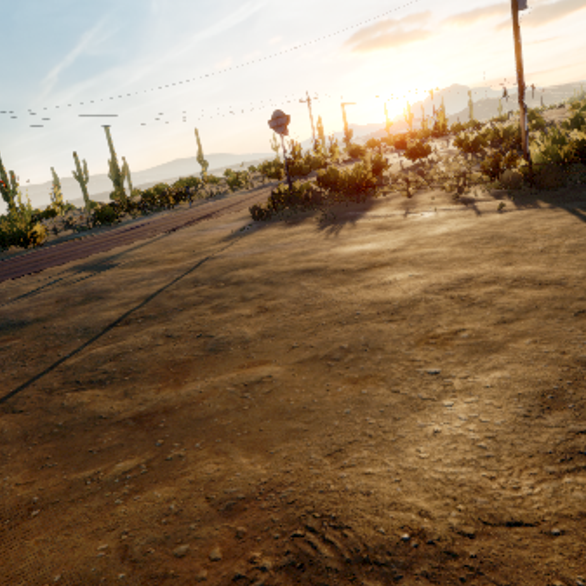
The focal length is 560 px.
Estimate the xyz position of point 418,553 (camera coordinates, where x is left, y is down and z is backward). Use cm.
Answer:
(-92, 192, -412)

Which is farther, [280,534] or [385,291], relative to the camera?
[385,291]

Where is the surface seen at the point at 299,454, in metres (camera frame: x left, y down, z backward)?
(-0.06, 1.69, -5.81)

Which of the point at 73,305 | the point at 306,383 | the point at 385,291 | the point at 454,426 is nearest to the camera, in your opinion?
the point at 454,426

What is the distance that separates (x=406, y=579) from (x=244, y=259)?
42.4ft

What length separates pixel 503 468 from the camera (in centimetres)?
499

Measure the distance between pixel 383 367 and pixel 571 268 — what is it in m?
5.01

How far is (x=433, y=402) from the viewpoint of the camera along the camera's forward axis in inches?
254

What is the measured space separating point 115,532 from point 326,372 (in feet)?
11.9

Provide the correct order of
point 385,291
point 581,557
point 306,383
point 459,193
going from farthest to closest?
point 459,193 → point 385,291 → point 306,383 → point 581,557

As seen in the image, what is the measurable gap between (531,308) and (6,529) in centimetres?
761

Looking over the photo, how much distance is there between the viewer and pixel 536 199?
18637 millimetres

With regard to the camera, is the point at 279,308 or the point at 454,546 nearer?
the point at 454,546

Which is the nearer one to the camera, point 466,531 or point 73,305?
point 466,531

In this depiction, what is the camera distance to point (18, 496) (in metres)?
5.97

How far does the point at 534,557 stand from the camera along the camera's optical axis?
391cm

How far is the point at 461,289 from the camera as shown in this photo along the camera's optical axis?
10223 millimetres

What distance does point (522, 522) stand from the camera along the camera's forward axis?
428cm

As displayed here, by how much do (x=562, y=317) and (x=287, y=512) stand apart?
5.39m

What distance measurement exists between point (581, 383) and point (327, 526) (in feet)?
11.2

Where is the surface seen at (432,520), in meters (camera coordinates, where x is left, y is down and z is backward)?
(-1.10, 1.81, -4.45)

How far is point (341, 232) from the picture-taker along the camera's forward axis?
59.6 ft

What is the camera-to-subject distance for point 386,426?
6.07 metres
